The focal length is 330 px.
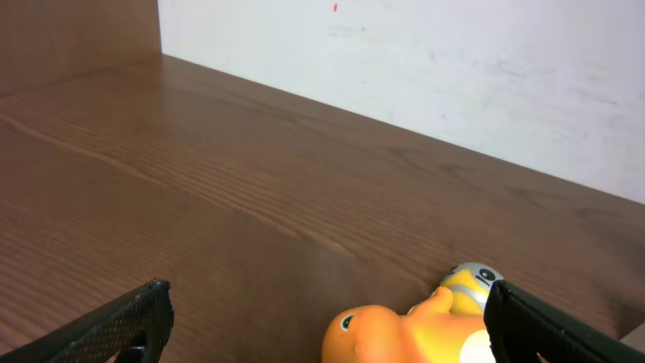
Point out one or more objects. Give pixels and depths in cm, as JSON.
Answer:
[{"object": "orange creature", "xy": [404, 334], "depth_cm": 20.7}]

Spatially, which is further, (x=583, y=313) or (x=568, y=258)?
(x=568, y=258)

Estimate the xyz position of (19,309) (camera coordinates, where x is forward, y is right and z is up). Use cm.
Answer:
(23.6, -21.9, -9.3)

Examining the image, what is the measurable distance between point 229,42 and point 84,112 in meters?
0.298

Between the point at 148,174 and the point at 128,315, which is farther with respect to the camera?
the point at 148,174

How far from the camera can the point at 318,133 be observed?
54.1cm

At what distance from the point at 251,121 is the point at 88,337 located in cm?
49.0

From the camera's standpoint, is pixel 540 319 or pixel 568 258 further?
pixel 568 258

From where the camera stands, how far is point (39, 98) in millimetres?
477

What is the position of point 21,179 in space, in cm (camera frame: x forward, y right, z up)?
(34.1, -31.3, 0.2)

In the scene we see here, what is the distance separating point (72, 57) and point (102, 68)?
0.188ft

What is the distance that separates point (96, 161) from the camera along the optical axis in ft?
1.260

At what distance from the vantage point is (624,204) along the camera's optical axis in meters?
0.536

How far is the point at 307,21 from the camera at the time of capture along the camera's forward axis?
0.582 m

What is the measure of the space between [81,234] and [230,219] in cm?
13.3

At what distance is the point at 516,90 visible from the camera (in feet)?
1.721

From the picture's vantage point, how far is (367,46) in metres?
0.568

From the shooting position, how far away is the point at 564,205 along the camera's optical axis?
0.498m
